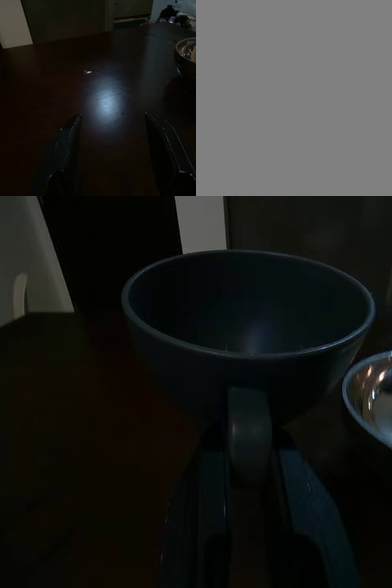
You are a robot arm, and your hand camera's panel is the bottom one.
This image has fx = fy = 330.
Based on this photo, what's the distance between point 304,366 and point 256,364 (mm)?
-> 15 millimeters
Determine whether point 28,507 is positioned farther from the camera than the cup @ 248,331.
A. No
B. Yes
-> B.
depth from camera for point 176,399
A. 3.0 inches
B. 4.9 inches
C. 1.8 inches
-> B.
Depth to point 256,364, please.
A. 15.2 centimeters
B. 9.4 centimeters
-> B.
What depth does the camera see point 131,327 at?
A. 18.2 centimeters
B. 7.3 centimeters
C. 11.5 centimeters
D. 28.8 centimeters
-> C.
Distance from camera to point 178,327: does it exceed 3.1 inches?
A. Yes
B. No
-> A.
